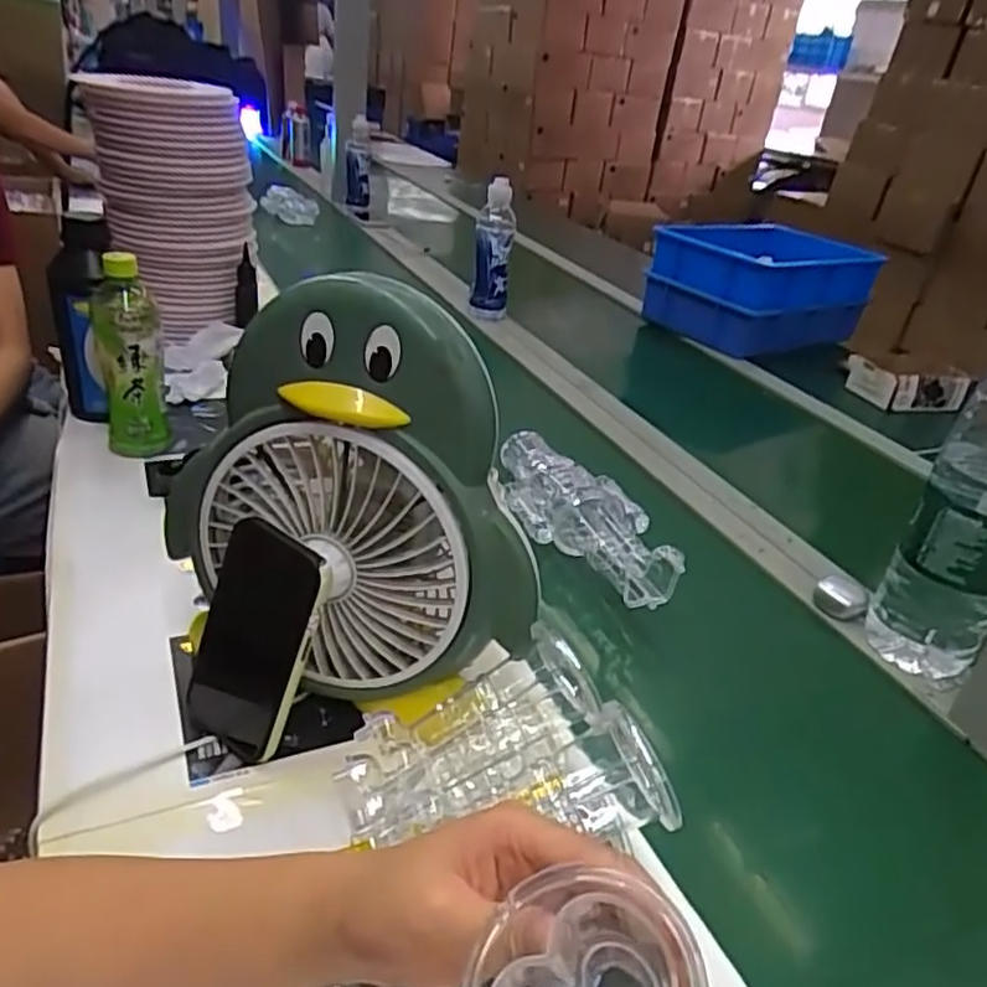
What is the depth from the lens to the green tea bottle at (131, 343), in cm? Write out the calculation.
Edges: (119, 251), (140, 458)
True size across the view ≈ 21.3 cm
Size in the image = √((140 - 119)² + (458 - 251)²) = 208 px
Focal length ≈ 770 px
Depth = focal length × true size / size in the image = 770 × 21.3 / 208 = 78.9 cm
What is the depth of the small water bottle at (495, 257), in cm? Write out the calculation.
Edges: (503, 175), (485, 319)
True size across the view ≈ 24.9 cm
Size in the image = √((503 - 485)² + (319 - 175)²) = 145 px
Depth = focal length × true size / size in the image = 770 × 24.9 / 145 = 132.2 cm
